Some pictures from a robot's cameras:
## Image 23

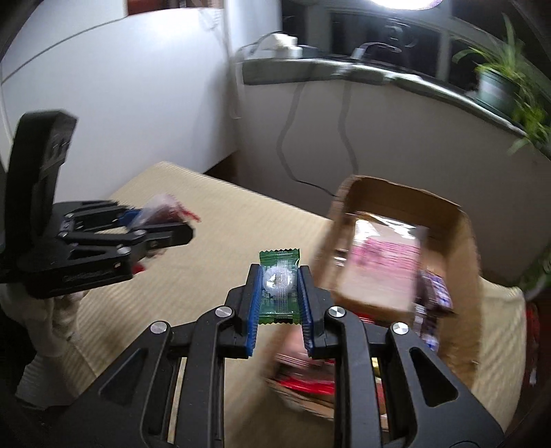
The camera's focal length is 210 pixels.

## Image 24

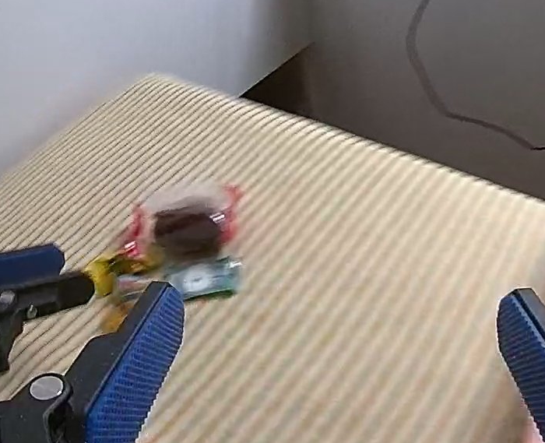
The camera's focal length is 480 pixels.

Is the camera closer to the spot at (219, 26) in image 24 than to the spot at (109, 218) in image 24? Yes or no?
no
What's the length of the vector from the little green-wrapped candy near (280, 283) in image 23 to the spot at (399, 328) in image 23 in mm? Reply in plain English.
It's about 71 millimeters.
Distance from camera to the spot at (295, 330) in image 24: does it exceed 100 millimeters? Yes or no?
yes
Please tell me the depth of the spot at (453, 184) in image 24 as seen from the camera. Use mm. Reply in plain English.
It's about 313 millimeters away.
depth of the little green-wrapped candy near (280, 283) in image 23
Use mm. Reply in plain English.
117 millimeters or so.
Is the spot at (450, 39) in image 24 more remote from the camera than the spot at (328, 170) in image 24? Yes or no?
yes
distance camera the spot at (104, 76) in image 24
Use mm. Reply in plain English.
Roughly 503 millimeters.
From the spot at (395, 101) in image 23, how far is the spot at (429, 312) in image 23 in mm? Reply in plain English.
Straight line: 437 millimeters.
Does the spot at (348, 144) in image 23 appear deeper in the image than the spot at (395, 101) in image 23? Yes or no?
yes
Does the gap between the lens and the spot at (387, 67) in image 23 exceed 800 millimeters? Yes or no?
no
